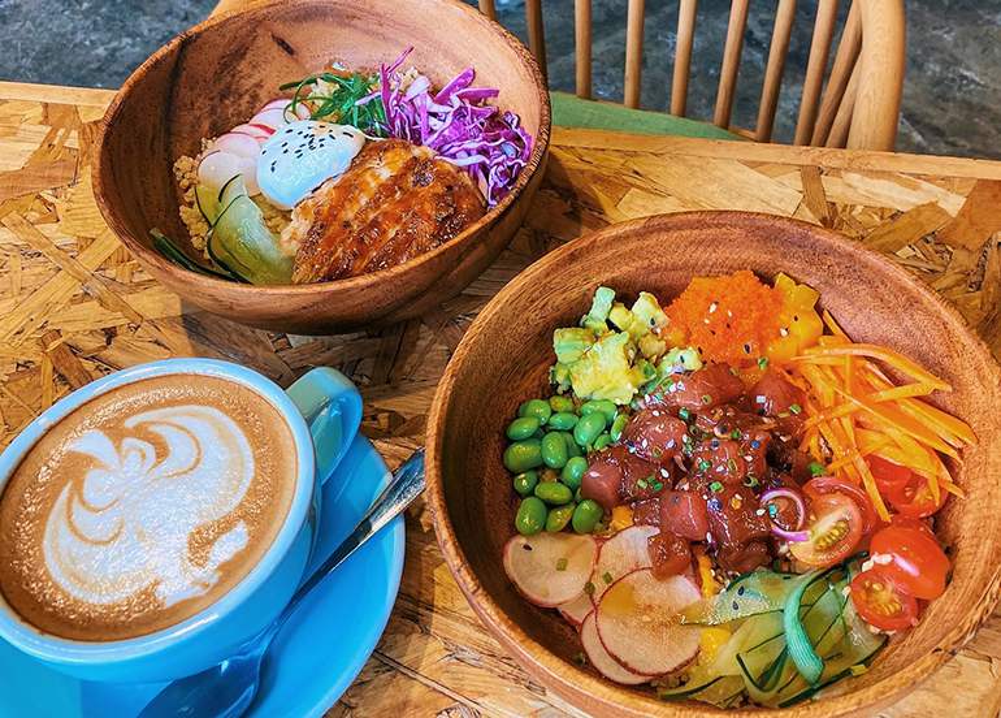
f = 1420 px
Measured from the camera, the cucumber slice at pixel (753, 596) is 17in away.
